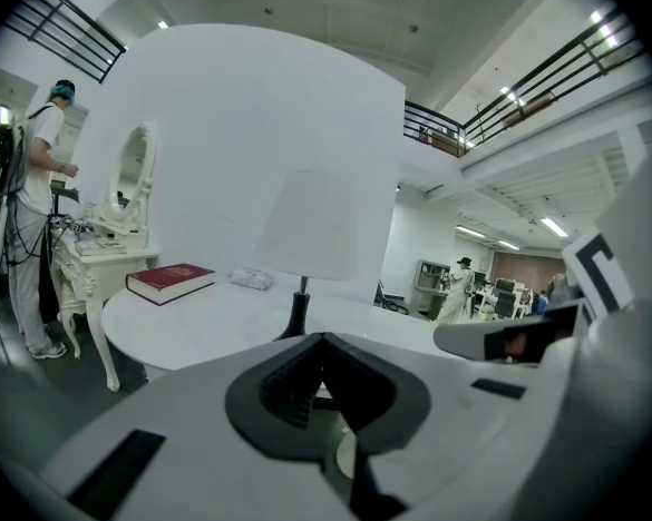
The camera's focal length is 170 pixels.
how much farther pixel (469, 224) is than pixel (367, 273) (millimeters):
2977
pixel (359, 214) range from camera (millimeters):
756
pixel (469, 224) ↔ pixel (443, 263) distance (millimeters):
1549
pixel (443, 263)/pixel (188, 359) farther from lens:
pixel (443, 263)
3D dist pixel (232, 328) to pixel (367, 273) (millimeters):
616
